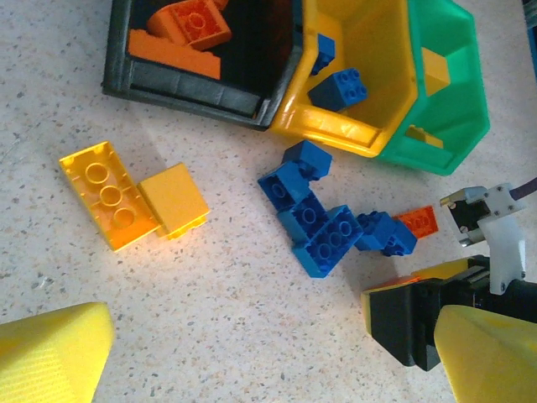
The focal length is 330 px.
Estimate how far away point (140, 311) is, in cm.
21.7
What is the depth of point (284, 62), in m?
0.229
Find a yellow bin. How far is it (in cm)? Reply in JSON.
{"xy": [370, 31], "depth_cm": 32.9}
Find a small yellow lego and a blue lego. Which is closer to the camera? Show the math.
Small yellow lego: at (170, 192), depth ~ 21.0 cm
Blue lego: at (341, 90), depth ~ 29.2 cm
Compare the depths: 21.0 < 29.2
Closer to the camera: small yellow lego
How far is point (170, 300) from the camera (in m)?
0.228
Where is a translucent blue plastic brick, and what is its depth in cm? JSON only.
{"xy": [320, 253], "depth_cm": 28.1}
